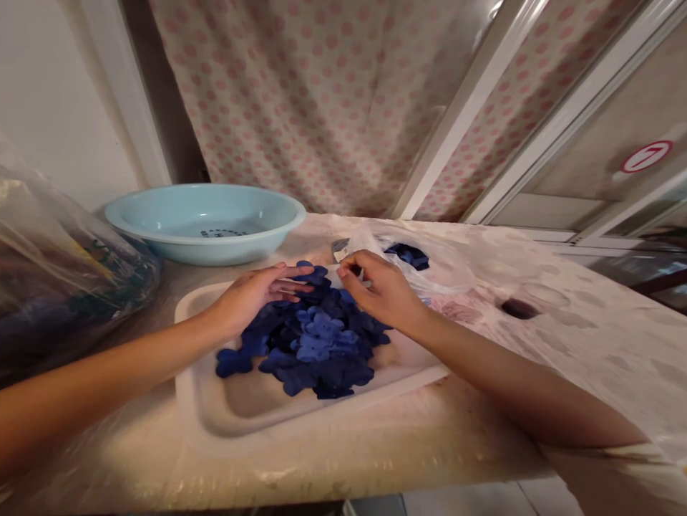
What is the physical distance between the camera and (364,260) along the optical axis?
24.7 centimetres

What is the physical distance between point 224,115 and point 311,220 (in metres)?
0.440

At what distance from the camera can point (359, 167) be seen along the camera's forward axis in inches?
29.81

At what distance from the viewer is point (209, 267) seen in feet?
1.255

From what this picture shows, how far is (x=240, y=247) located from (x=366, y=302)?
9.15 inches

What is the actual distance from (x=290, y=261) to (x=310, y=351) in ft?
0.836

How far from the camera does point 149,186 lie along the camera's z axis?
548 millimetres

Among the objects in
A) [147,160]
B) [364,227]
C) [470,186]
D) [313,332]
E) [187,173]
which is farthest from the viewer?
[470,186]

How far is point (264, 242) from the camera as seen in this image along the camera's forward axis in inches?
15.12

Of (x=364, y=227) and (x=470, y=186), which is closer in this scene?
(x=364, y=227)

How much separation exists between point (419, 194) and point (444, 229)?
165 millimetres

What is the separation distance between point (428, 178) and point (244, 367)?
2.514 feet

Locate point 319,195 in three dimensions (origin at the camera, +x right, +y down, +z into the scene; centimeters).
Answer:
(-9.1, -30.1, 81.3)

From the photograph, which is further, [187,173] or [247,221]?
[187,173]

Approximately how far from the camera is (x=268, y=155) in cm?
66.7

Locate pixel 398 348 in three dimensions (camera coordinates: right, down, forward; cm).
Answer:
(7.4, 16.6, 32.9)

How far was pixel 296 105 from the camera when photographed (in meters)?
0.593

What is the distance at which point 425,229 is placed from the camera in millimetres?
775

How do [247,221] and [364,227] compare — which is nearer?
[364,227]

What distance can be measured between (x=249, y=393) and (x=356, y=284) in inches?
7.60

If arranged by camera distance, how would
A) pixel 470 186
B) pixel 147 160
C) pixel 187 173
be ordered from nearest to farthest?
pixel 147 160 → pixel 187 173 → pixel 470 186

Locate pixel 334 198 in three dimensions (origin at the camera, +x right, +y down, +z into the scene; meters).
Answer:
(-0.039, -0.299, 0.863)

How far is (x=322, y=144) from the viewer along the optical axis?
27.16 inches
